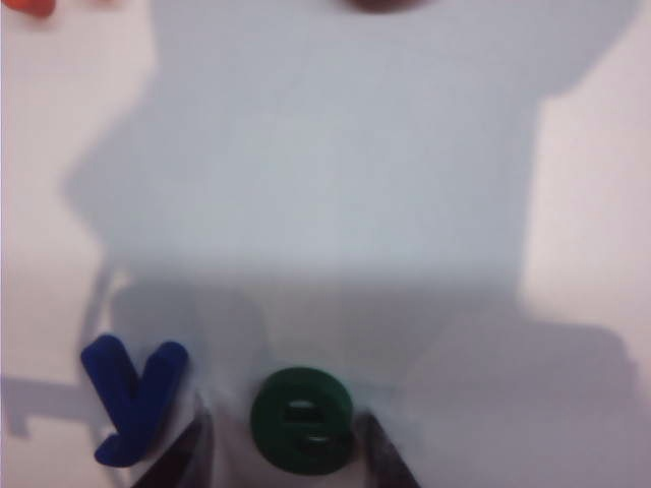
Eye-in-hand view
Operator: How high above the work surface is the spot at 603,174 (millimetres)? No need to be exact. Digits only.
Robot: 0
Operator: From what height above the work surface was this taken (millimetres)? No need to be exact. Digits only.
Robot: 89
